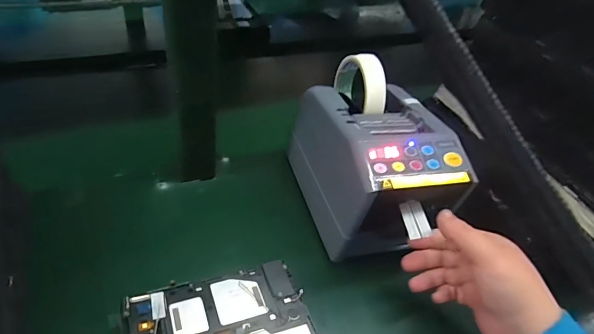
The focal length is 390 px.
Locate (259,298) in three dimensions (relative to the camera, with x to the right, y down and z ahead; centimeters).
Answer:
(-3.3, 11.4, 33.5)

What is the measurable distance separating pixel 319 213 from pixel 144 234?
18.6 cm

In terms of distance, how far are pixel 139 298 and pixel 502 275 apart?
0.926 feet

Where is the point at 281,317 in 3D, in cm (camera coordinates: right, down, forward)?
(-1.3, 12.7, 32.4)

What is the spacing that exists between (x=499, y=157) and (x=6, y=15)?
1.264m

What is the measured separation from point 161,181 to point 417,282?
0.974 ft

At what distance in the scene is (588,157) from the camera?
39.4cm

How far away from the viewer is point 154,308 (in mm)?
309

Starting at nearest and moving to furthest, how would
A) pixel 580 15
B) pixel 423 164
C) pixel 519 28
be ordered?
1. pixel 423 164
2. pixel 580 15
3. pixel 519 28

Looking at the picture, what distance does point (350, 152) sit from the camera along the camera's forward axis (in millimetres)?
342

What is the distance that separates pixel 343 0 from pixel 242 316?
118.1cm

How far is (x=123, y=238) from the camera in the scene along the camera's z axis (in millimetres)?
383

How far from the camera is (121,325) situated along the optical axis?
300mm

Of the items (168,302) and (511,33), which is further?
(511,33)

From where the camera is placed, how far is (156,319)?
0.992ft

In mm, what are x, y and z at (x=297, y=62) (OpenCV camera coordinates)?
(-3, -357, 1352)

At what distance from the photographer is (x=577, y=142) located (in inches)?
15.79

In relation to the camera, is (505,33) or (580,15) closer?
(580,15)

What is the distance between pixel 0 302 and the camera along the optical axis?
0.250 metres

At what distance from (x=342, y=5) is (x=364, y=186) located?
110.7cm

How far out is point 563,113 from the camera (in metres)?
0.409

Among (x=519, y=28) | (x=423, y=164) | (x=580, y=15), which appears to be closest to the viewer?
(x=423, y=164)
